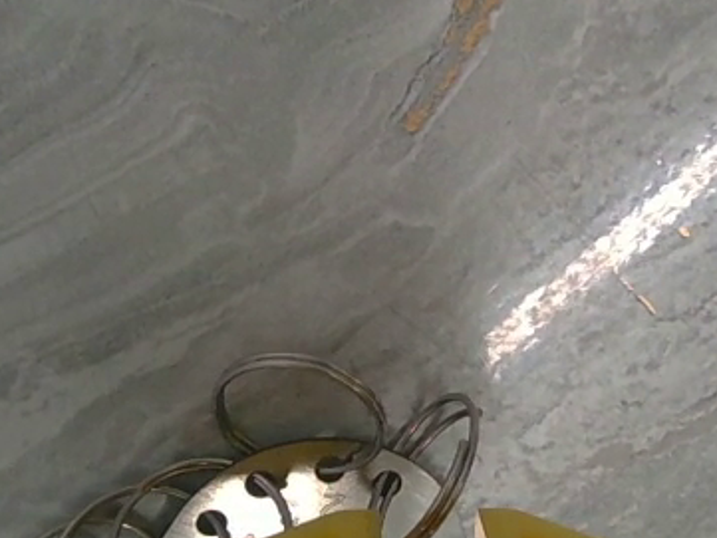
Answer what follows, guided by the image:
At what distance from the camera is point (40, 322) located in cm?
10.1

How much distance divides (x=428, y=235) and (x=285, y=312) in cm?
2.2

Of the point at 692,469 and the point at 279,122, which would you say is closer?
the point at 279,122

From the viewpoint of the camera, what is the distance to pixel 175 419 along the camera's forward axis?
10.7cm

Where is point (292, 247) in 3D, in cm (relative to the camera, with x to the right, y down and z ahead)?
(-0.8, -0.3, 10.2)

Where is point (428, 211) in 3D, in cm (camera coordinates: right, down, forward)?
(0.9, -0.8, 10.3)

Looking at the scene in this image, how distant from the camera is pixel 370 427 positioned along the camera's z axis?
0.110 m

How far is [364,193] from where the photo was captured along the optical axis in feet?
0.331

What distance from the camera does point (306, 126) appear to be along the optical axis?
0.098 meters

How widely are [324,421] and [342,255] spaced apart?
0.079 ft

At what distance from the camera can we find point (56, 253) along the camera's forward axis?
0.099 meters

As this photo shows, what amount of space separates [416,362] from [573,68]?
0.045m

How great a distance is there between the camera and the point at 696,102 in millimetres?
102

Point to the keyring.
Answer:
[292,384]

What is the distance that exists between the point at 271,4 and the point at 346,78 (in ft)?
0.041

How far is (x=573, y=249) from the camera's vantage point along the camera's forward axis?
0.106 meters

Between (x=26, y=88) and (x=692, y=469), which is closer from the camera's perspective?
(x=26, y=88)
